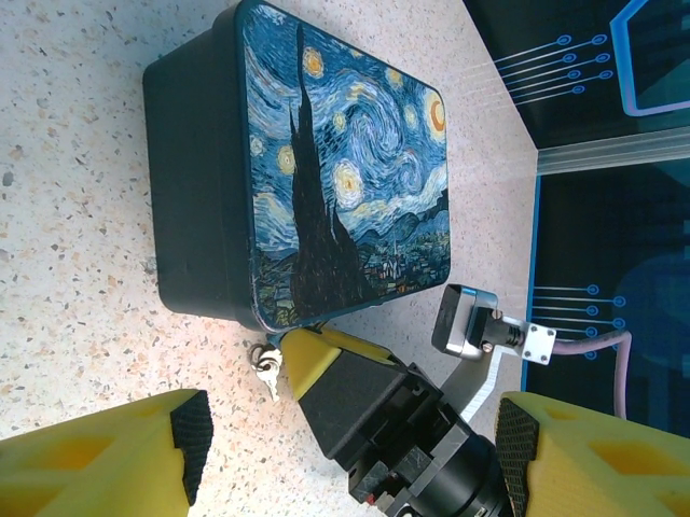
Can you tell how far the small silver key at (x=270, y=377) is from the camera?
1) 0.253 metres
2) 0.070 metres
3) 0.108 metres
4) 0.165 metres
1)
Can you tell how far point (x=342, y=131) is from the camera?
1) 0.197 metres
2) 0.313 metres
1)
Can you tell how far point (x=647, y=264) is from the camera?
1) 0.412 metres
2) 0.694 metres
2)
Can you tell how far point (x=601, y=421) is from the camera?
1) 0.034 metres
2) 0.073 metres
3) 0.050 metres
2)
